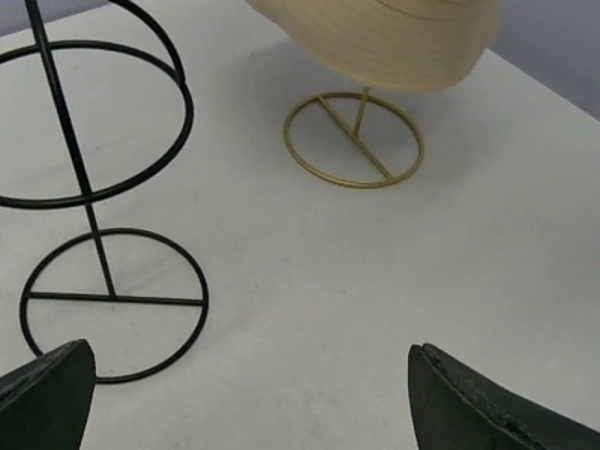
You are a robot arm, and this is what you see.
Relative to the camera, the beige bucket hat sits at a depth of 39.0 centimetres.
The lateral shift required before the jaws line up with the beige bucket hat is 7.9 centimetres to the right.
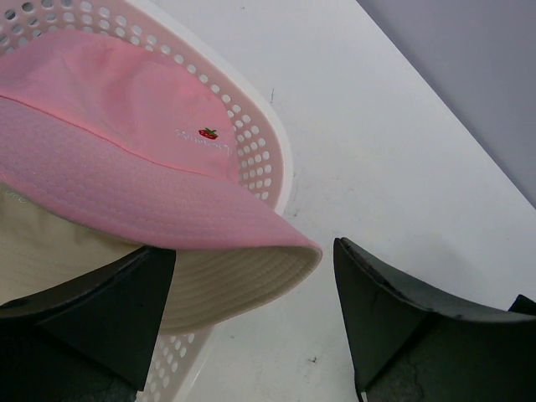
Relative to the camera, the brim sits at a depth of 18.8 centimetres.
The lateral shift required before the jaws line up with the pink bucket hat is 10.5 centimetres to the left.
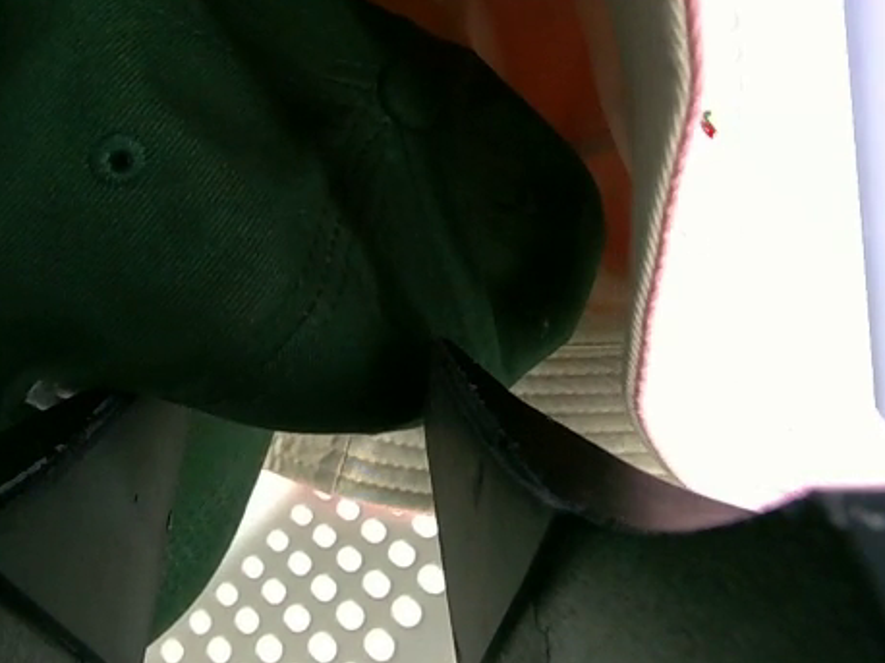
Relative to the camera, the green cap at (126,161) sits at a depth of 10.8 centimetres.
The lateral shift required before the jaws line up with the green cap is 2.4 centimetres to the left.
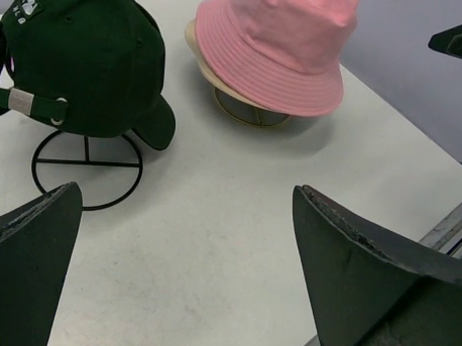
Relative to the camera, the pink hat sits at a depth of 51.0 centimetres.
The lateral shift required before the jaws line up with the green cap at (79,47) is 10.1 centimetres to the left.
